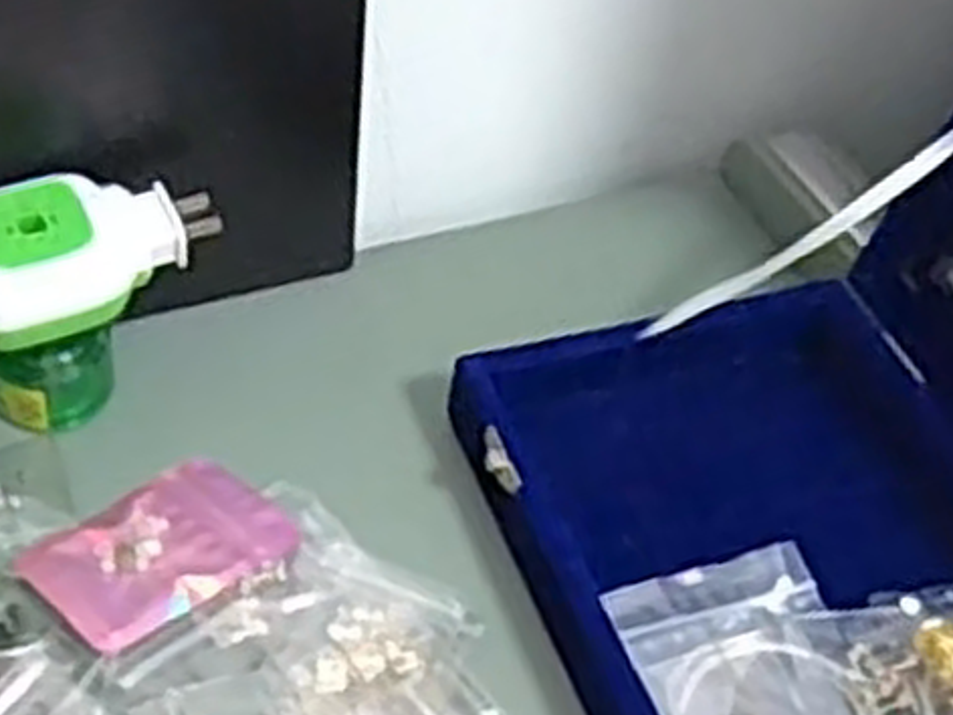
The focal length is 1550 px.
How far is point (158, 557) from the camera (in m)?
0.50
